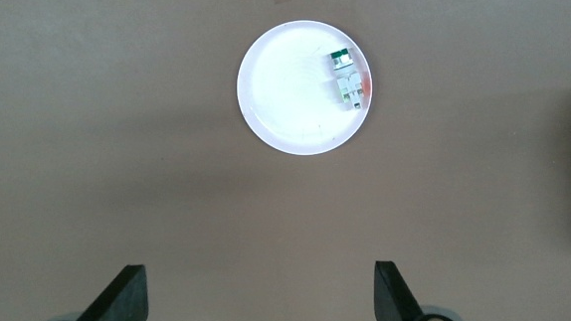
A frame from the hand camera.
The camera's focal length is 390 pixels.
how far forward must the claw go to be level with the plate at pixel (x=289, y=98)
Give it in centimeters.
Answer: Roughly 38 cm ahead of the tips.
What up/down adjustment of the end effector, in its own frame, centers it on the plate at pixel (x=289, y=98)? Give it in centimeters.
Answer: The gripper should go 7 cm up.
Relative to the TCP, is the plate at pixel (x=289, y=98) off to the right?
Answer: Yes.
